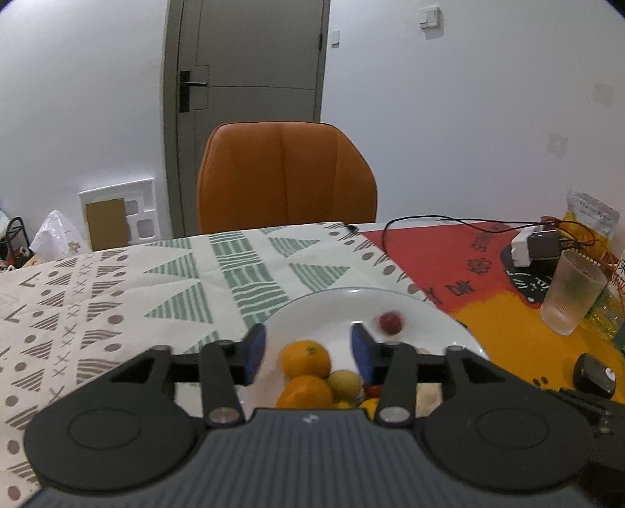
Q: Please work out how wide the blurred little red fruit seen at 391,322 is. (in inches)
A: 1.0 inches
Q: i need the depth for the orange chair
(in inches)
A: 28.7 inches
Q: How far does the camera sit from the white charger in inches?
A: 17.0 inches
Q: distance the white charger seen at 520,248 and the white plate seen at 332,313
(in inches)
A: 16.0 inches
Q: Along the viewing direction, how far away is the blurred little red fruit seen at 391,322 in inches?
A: 10.6 inches
